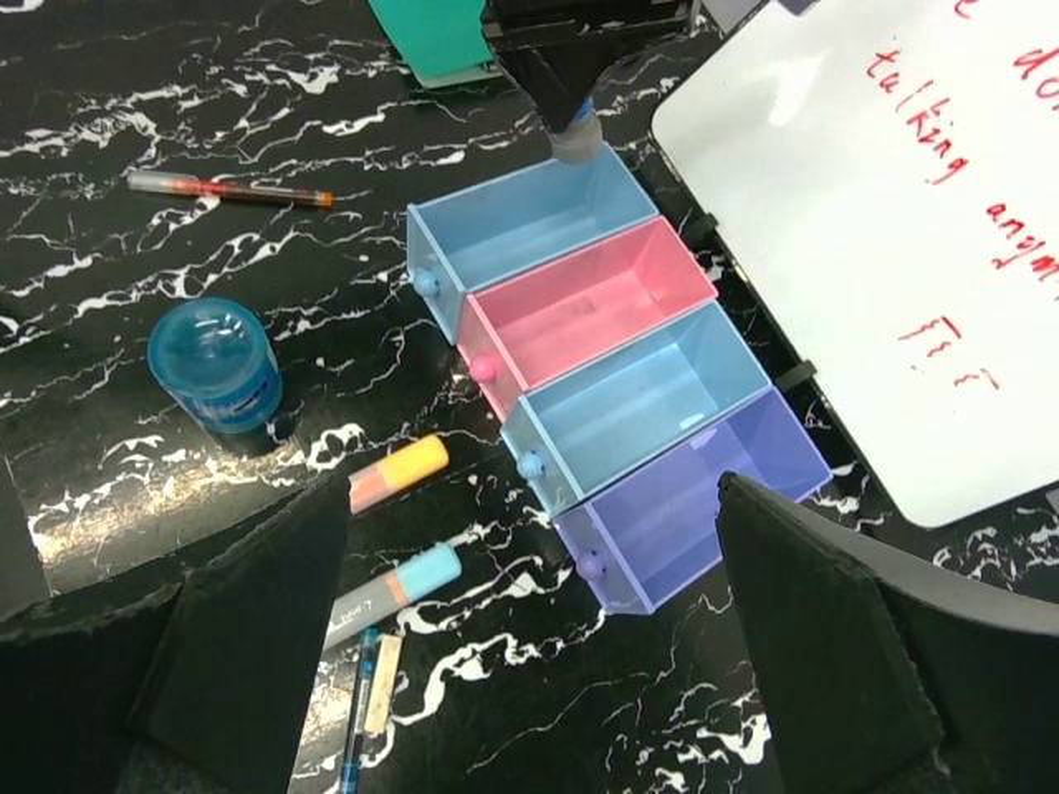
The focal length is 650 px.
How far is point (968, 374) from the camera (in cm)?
45.8
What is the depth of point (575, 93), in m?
0.344
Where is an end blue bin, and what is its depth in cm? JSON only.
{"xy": [480, 235], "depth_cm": 51.0}
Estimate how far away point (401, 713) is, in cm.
39.7
